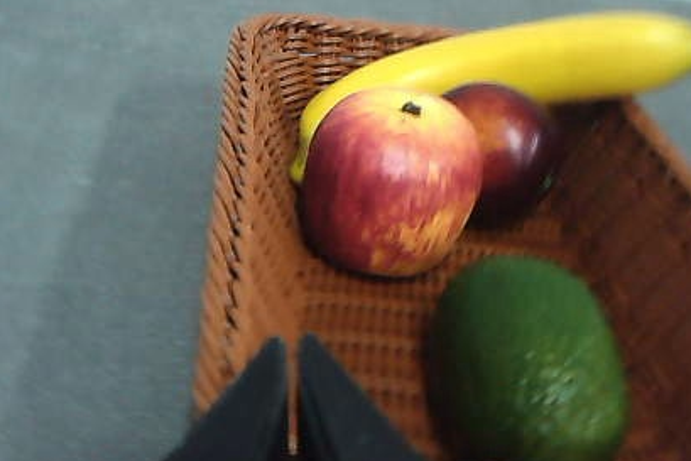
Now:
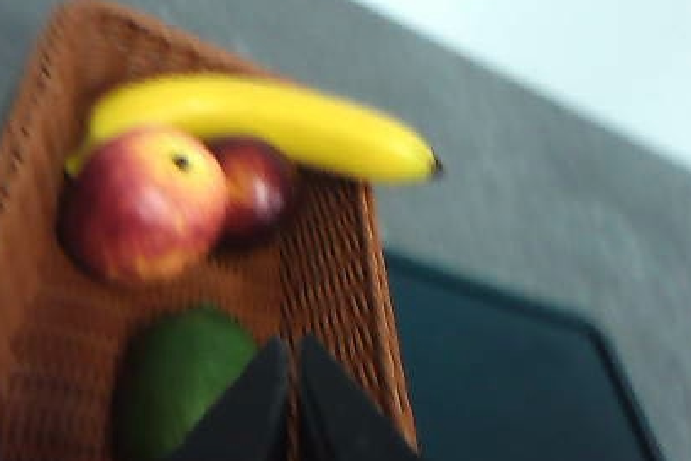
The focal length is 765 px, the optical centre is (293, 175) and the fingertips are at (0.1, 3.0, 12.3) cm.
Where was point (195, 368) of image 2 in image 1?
[520, 311]
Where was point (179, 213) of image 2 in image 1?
[431, 160]
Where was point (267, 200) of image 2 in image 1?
[523, 141]
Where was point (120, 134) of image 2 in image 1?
[338, 102]
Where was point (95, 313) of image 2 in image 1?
[373, 312]
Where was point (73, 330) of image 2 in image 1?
[355, 334]
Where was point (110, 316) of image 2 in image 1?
[390, 313]
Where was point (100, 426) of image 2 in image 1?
[424, 429]
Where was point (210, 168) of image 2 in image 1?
[448, 110]
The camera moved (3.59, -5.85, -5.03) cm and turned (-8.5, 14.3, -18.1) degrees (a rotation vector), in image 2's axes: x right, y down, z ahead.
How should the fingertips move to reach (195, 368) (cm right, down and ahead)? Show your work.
Match in image 1: (520, 311)
Lens distortion: small
With the camera's turn undone = (520, 311) rotated by (8.5, -14.3, 18.1) degrees = (290, 226)
Disparity in y = 226 - 368 = -142 px
Pixels from centre = 226 - 175 = 51 px
Depth = (focal length · move down - pixels from centre · move ahead) / disparity = (765 · (-5.85) - 51 · (-5.03)) / (-142) = (-4475.25 - (-256.53)) / (-142) = -4218.72 / (-142) = 29.7 cm
Right of the camera = (x - centre x) · depth / focal length = (195 - 293) · 29.7 / 765 = -3.8 cm
Down from the camera = (y - centre y) · depth / focal length = (368 - 175) · 29.7 / 765 = 7.5 cm
From the fingertips = (right, down, depth) - fingertips = (-3.8, 7.5, 29.7) - (0.1, 3.0, 12.3) = (-3.9, 4.5, 17.4) cm
Between the fingers? no
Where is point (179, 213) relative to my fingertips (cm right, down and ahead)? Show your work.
Match in image 1: (431, 160)
Lens distortion: small
With the camera's turn undone = (431, 160) rotated by (8.5, -14.3, 18.1) degrees = (258, 61)
Disparity in y = 61 - 213 = -152 px
Pixels from centre = 61 - 175 = -114 px
Depth = (focal length · move down - pixels from centre · move ahead) / disparity = (765 · (-5.85) - (-114) · (-5.03)) / (-152) = (-4475.25 - 573.42) / (-152) = -5048.67 / (-152) = 33.2 cm
Right of the camera = (x - centre x) · depth / focal length = (179 - 293) · 33.2 / 765 = -4.9 cm
Down from the camera = (y - centre y) · depth / focal length = (213 - 175) · 33.2 / 765 = 1.6 cm
From the fingertips = (right, down, depth) - fingertips = (-4.9, 1.6, 33.2) - (0.1, 3.0, 12.3) = (-5.0, -1.4, 20.9) cm
Between the fingers? no
